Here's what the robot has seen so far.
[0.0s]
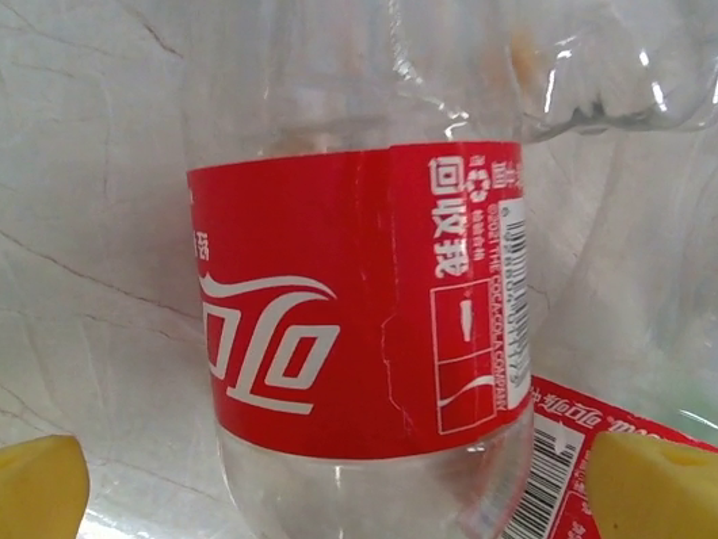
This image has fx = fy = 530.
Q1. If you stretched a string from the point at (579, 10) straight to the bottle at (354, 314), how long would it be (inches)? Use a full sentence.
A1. Taking depth into account, the point at (579, 10) and the bottle at (354, 314) are 5.7 inches apart.

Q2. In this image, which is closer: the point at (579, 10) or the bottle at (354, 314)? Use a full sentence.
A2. Between the point at (579, 10) and the bottle at (354, 314), the lens is nearest to the bottle at (354, 314).

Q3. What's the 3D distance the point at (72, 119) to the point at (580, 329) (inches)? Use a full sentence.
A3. The vector from the point at (72, 119) to the point at (580, 329) has a length of 6.3 inches.

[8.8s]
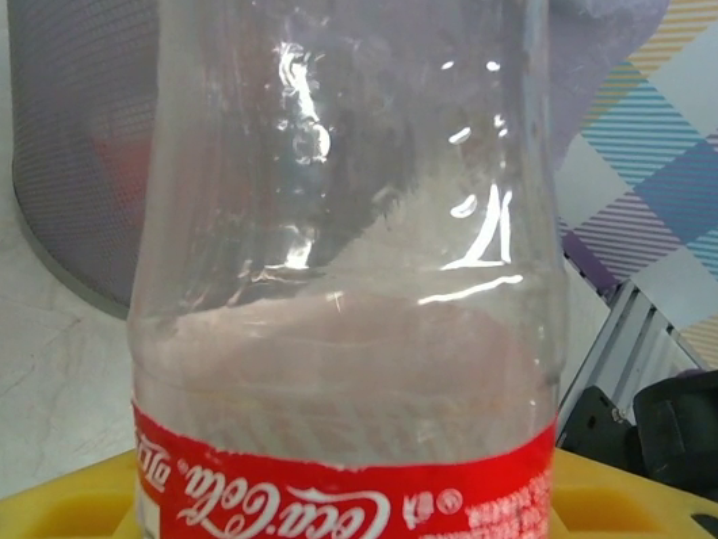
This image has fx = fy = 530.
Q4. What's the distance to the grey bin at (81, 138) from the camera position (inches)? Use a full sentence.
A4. Seen from the camera, the grey bin at (81, 138) lies at a depth of 8.9 inches.

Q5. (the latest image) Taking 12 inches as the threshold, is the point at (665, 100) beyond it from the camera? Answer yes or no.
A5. yes

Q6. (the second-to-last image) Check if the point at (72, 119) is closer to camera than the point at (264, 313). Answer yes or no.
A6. no

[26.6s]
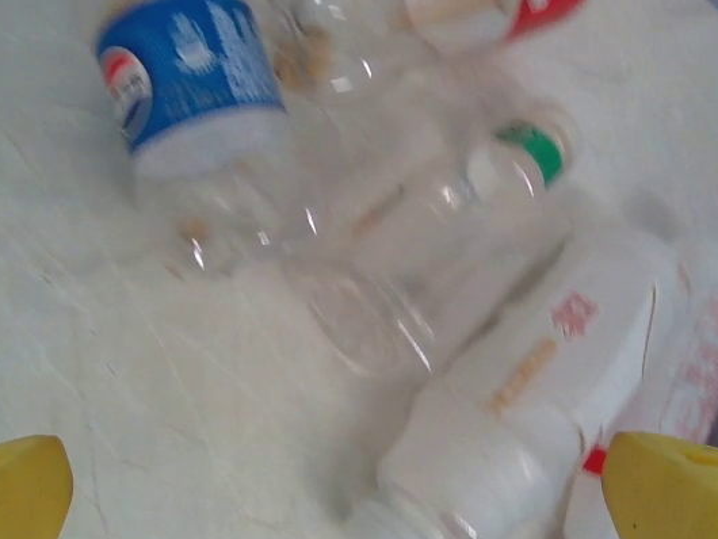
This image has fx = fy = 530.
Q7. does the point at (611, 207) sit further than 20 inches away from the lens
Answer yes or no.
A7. no

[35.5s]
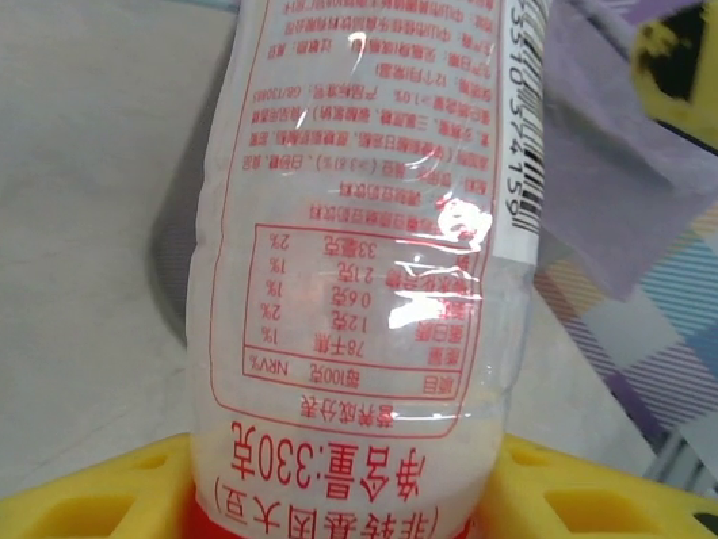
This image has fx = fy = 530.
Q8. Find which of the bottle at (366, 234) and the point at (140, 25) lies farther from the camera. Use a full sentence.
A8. Of the bottle at (366, 234) and the point at (140, 25), the one farther from the camera is the point at (140, 25).

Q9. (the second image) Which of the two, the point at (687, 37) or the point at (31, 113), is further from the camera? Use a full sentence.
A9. Looking at the point at (687, 37) and the point at (31, 113), the one further back is the point at (687, 37).

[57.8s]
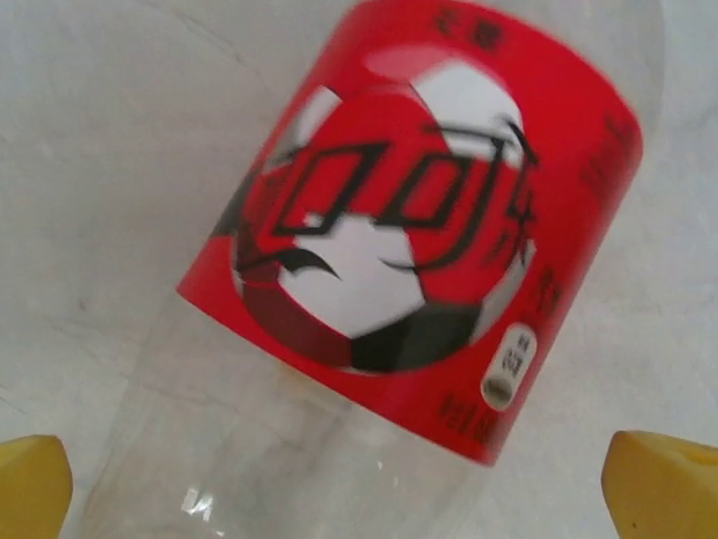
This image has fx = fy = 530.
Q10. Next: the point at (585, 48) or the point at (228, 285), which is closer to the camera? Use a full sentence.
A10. Out of the point at (585, 48) and the point at (228, 285), closest to the camera is the point at (228, 285).

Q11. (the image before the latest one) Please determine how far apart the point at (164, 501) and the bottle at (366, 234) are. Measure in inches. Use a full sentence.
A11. The vector from the point at (164, 501) to the bottle at (366, 234) has a length of 1.7 inches.

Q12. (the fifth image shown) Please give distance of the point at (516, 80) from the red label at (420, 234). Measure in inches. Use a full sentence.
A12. The Euclidean distance from the point at (516, 80) to the red label at (420, 234) measures 1.1 inches.

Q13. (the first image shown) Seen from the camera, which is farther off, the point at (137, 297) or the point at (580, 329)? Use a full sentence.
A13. Between the point at (137, 297) and the point at (580, 329), the object deeper in the scene is the point at (580, 329).

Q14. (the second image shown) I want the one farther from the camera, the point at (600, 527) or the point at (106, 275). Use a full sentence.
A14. Of the pair the point at (600, 527) and the point at (106, 275), the one farther out is the point at (106, 275).

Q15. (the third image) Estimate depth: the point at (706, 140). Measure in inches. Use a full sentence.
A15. The point at (706, 140) has a depth from the camera of 16.1 inches.

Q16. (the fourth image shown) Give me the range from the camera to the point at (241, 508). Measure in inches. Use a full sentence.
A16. The camera is separated from the point at (241, 508) by 2.5 inches.

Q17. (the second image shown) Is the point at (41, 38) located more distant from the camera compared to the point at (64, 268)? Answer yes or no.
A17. no

